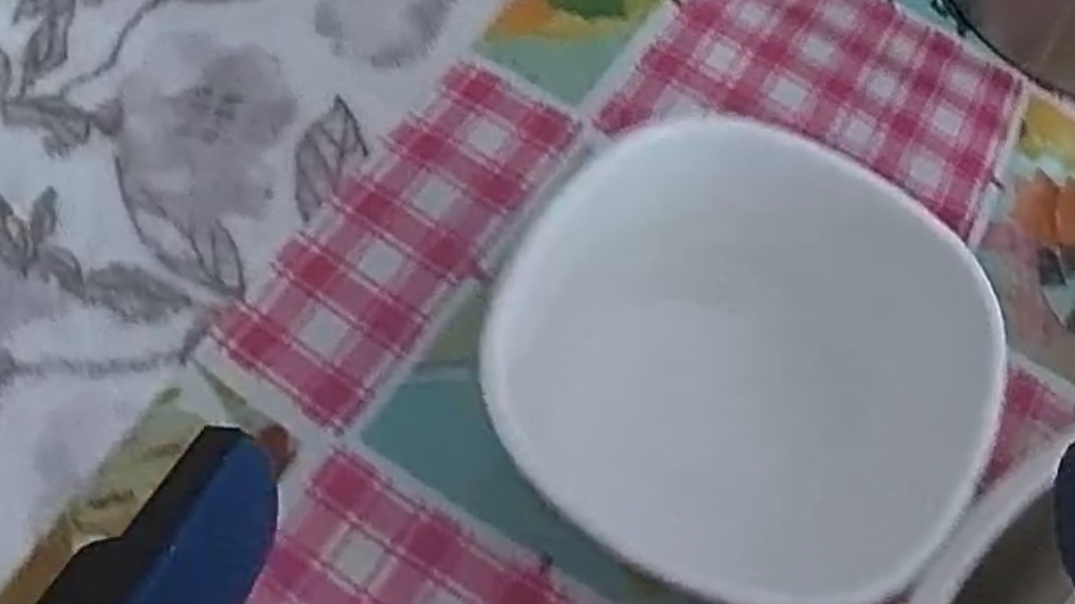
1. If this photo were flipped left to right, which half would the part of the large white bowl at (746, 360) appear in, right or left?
left
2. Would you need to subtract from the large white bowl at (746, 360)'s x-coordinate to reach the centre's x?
yes
